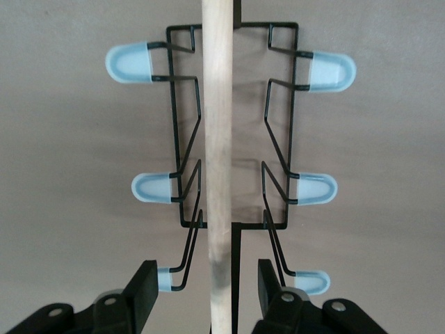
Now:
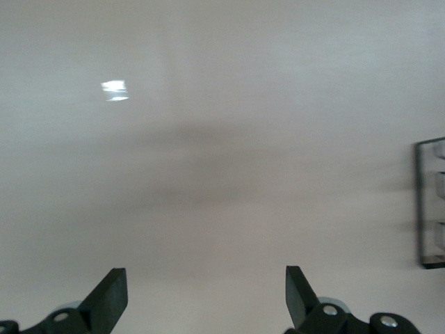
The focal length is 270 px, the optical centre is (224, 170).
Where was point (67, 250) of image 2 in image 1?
[112, 178]
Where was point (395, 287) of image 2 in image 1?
out of view
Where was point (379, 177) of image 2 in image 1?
out of view
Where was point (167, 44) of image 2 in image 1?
out of view
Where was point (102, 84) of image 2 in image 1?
out of view
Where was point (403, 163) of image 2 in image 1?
out of view
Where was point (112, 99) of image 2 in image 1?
out of view
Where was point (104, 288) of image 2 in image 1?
on the gripper
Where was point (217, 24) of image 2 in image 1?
out of view
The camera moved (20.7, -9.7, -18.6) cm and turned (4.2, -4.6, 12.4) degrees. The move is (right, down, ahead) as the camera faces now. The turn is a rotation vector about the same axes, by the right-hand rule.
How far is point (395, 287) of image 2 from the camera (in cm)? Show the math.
Same point in image 1: out of view, so can't triangulate
Depth by eye ≈ 49.2 cm
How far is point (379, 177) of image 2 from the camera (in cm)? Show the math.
Same point in image 1: out of view, so can't triangulate
Depth by eye ≈ 44.0 cm
